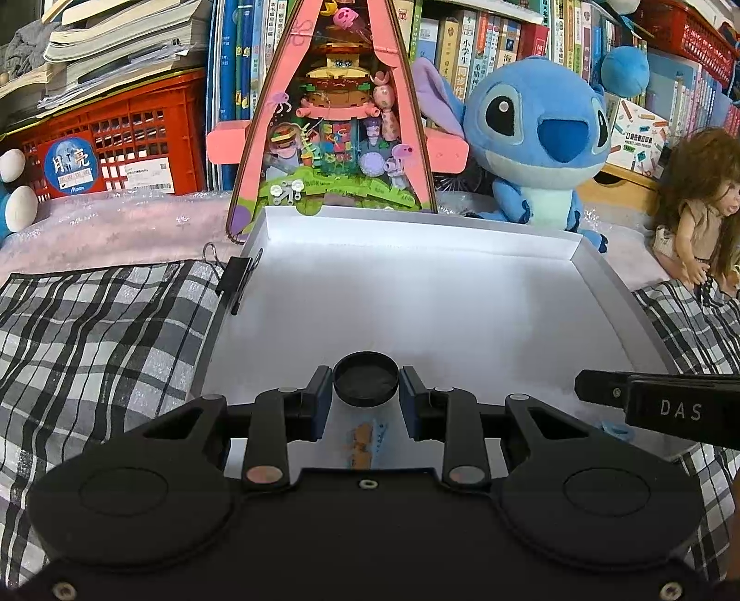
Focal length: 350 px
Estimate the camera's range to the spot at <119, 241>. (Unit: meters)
0.257 m.
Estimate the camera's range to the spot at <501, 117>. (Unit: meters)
0.239 m.
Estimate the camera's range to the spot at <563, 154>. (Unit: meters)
0.233 m.
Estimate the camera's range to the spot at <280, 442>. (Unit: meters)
0.070 m.
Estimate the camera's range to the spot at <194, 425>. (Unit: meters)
0.073 m.
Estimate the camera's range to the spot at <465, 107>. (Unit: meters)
0.273 m.
